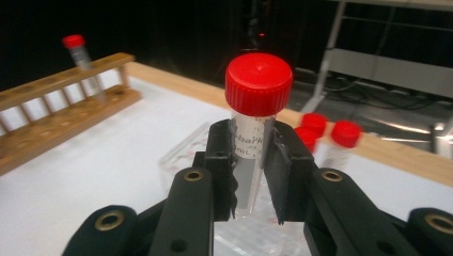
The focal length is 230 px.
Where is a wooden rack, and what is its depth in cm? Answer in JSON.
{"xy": [27, 141], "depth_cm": 32.3}
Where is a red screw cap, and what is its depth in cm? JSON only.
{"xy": [313, 121], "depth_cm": 17.7}
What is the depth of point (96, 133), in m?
0.36
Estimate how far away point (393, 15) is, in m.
1.43
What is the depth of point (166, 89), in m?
0.49
